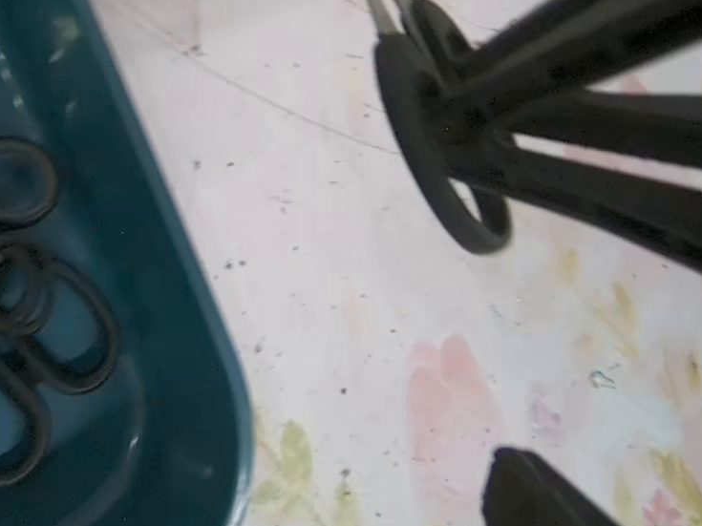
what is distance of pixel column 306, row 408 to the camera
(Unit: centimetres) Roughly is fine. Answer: 29
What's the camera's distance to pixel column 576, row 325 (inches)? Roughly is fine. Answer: 15
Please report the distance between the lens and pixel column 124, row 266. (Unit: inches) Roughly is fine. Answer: 9
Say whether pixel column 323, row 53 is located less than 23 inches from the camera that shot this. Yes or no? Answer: Yes.
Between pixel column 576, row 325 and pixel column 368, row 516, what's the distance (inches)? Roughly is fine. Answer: 6
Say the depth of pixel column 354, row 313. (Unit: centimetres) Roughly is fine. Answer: 31
